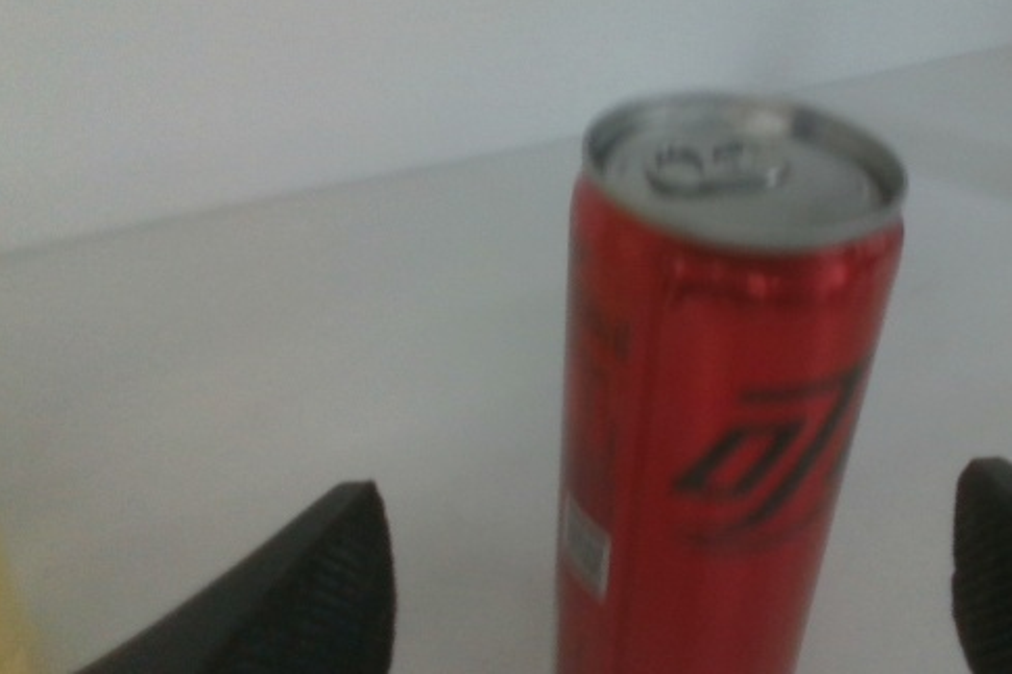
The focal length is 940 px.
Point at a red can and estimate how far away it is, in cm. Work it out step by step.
Pixel: (697, 503)
Edges: (567, 381), (863, 393)
Apparent size = sqrt((863 - 567)^2 + (393 - 381)^2) = 296 px
Actual size: about 6.0 cm
Distance = focal length * actual size / apparent size = 940 * 6.0 / 296 = 19.1 cm
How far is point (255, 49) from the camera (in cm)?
38.1
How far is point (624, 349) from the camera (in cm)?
17.7
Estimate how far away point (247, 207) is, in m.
0.430
